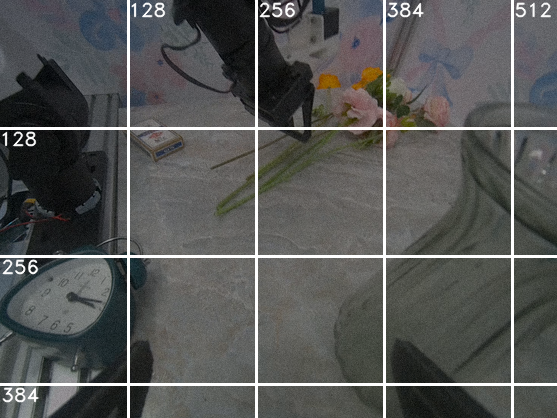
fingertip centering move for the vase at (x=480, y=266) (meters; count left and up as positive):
[-0.096, 0.014]
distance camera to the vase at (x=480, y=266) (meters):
0.115
